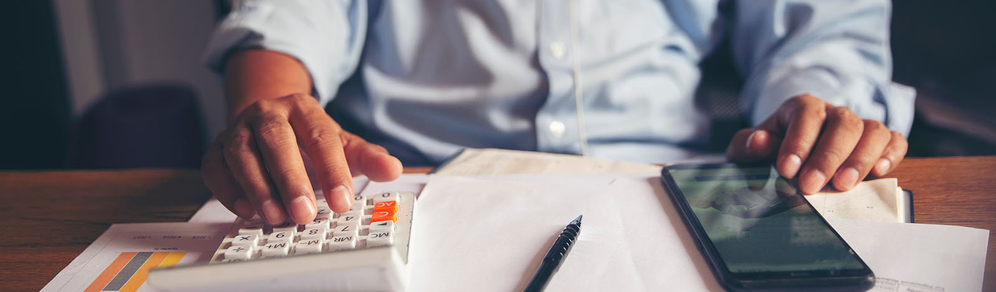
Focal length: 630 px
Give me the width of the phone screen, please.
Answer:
6 cm
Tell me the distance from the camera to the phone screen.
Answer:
35 cm
